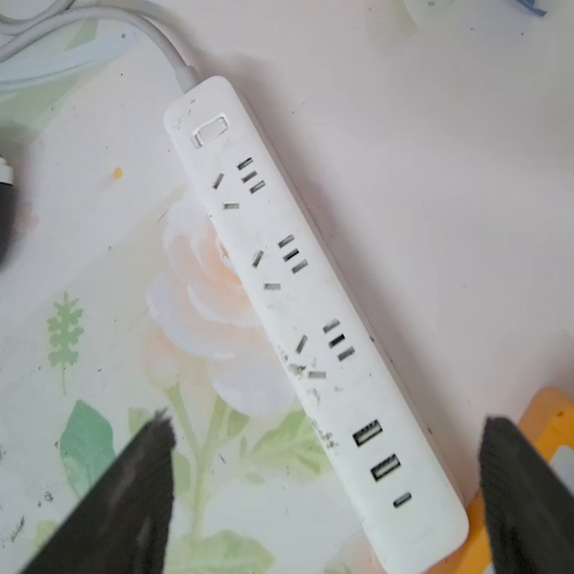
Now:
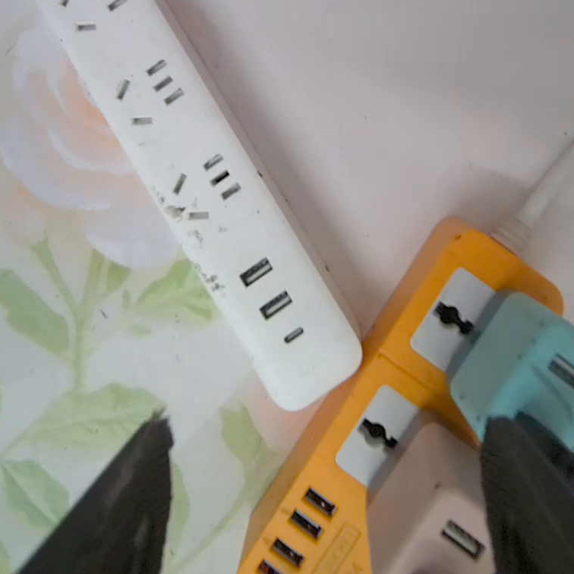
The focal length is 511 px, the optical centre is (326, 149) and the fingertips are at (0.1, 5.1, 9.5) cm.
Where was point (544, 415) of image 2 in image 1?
out of view
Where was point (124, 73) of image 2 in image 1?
[260, 244]
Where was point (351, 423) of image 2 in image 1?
out of view
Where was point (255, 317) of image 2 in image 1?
[365, 478]
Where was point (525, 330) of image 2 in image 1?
out of view
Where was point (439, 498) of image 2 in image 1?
out of view
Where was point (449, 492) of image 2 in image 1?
out of view
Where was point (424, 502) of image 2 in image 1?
out of view
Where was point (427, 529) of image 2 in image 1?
out of view
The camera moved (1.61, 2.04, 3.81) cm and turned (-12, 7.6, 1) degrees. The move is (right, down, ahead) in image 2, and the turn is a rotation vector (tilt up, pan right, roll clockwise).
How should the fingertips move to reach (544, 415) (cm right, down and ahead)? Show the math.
Same point in image 1: out of view, so can't triangulate
Depth by eye ≈ 14.0 cm
Right of the camera ≈ 6.0 cm
Down from the camera ≈ 6.8 cm
From the fingertips = (right, down, depth) − fingertips = (6.0, 6.8, 14.0) − (0.1, 5.1, 9.5) = (5.9, 1.7, 4.5) cm
Between the fingers? no
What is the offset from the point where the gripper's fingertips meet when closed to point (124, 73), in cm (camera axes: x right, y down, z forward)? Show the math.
Same point in image 1: (260, 244)
Lens distortion: small
With the camera's turn undone = (260, 244) rotated by (12, -7.6, -1) degrees = (192, 139)
Parallax in x = 192 − 124 = 68 px
Pixels from centre = 192 − 326 = -134 px
Depth = (focal length × move right − pixels from centre × move ahead) ÷ parallax = (511 × 1.61 − (-134) × 3.81) ÷ 68 = (822.71 − (-510.54)) ÷ 68 = 1333.25 ÷ 68 = 19.6 cm
Right of the camera ≈ -7.7 cm
Down from the camera ≈ -2.7 cm
From the fingertips = (right, down, depth) − fingertips = (-7.7, -2.7, 19.6) − (0.1, 5.1, 9.5) = (-7.8, -7.8, 10.1) cm
Between the fingers? no
